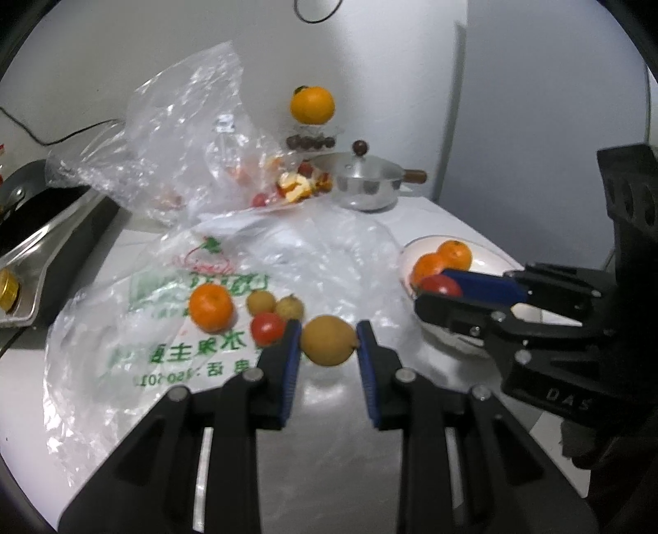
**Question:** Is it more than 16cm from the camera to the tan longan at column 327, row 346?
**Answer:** No.

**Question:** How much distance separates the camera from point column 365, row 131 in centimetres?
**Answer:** 65cm.

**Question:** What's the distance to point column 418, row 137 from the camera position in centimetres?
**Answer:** 73cm.

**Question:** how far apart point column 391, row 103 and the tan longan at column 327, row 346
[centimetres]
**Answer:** 75cm.

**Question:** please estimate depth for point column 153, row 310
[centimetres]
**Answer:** 20cm.

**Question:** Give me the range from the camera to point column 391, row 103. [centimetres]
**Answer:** 62cm.

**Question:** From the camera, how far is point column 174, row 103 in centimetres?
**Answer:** 21cm.

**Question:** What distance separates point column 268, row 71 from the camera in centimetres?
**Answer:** 45cm.

